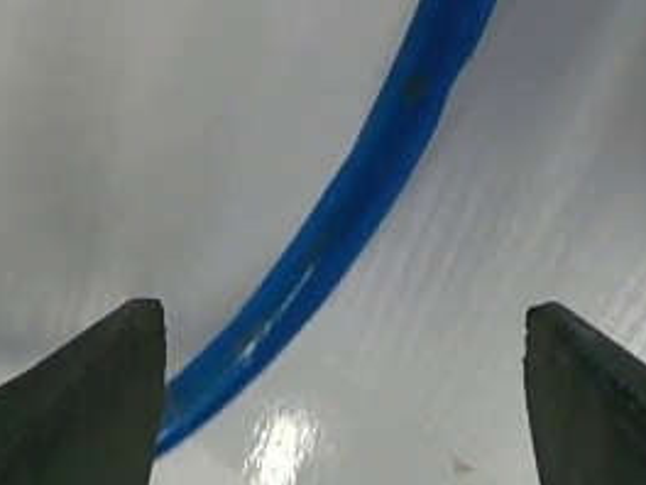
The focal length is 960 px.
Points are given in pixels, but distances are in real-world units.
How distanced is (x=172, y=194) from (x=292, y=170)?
3.7 cm

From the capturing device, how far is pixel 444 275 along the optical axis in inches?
8.00

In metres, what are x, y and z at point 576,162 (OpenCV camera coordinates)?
(0.048, -0.015, 0.180)

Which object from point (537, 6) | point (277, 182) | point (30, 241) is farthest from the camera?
point (30, 241)

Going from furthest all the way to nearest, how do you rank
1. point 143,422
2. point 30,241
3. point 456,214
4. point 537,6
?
1. point 30,241
2. point 456,214
3. point 537,6
4. point 143,422

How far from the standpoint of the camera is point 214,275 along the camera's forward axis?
238 mm

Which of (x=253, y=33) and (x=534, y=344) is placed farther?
(x=253, y=33)

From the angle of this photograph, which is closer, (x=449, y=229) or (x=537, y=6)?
(x=537, y=6)

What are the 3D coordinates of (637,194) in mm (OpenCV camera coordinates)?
(58, -9, 176)

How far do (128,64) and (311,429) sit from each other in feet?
0.326

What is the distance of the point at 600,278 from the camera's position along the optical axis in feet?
0.606

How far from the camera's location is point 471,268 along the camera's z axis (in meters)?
0.200

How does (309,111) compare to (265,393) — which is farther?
(265,393)

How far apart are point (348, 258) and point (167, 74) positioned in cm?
6.2

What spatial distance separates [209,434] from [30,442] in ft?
0.558

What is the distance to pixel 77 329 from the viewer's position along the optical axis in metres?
0.273

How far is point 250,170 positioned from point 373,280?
3.8 centimetres

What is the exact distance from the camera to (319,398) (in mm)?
233

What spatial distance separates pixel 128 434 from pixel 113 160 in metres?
0.132

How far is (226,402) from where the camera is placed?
249 mm

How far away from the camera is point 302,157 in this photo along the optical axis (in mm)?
213

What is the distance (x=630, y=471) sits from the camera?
93 mm

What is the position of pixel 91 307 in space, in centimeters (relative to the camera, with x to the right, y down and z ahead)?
(-6.3, 1.8, 26.6)
